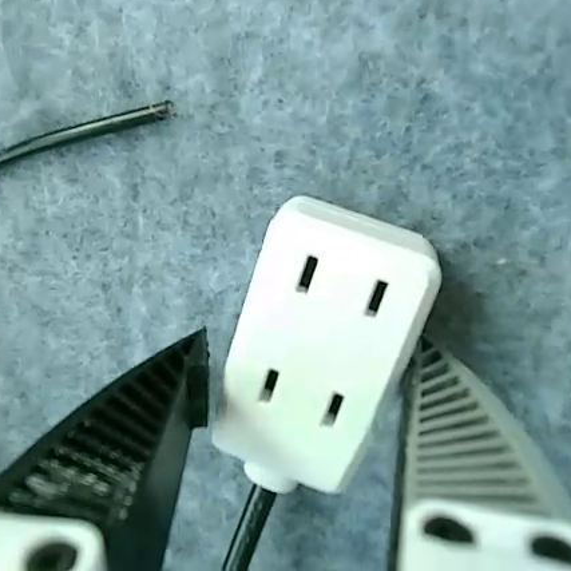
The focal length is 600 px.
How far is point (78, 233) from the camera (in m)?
0.128
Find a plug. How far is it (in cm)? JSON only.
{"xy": [345, 282], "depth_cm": 10.2}
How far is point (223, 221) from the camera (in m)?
0.120
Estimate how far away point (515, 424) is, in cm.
9.3
